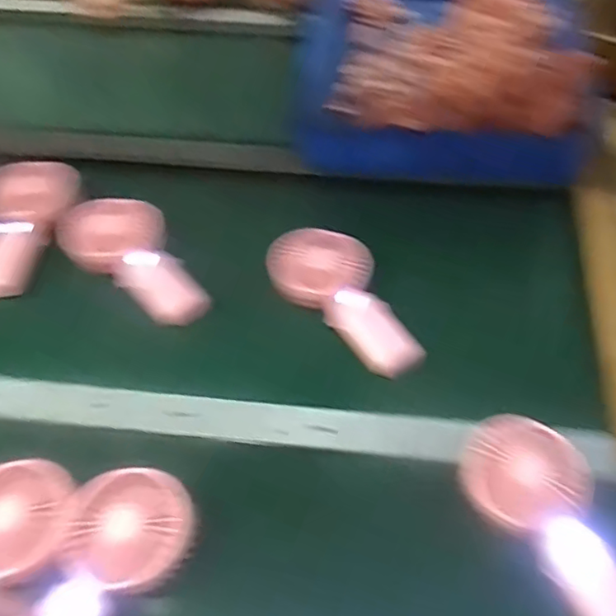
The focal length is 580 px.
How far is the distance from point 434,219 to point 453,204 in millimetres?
33

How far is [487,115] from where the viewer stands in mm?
730

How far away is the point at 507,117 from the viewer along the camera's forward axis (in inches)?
28.40

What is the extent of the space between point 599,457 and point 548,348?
0.903ft

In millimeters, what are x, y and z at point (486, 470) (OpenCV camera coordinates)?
(139, 127, 436)

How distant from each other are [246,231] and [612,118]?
1.722ft

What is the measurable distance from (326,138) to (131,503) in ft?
1.785

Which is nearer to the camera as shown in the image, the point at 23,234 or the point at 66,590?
the point at 66,590

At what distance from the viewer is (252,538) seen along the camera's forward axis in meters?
0.765

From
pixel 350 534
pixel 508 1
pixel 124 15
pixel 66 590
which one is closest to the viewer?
pixel 66 590

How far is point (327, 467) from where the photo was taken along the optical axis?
2.618 ft

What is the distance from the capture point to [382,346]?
0.557 meters

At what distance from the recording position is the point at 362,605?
721 mm

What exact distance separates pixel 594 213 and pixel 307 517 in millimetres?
533

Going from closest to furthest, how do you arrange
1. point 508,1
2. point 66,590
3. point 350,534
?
1. point 66,590
2. point 350,534
3. point 508,1

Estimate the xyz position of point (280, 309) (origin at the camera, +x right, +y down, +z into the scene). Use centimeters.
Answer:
(-3.7, 0.3, 82.1)

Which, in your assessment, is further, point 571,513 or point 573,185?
point 573,185

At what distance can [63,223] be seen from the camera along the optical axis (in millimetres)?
674

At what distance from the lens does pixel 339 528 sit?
2.525ft

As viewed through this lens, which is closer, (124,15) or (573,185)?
(573,185)

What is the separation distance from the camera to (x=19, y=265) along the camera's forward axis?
0.672 metres

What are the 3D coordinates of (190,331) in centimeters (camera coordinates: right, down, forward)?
(-15.3, 3.2, 77.0)

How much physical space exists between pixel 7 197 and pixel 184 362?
0.277 metres
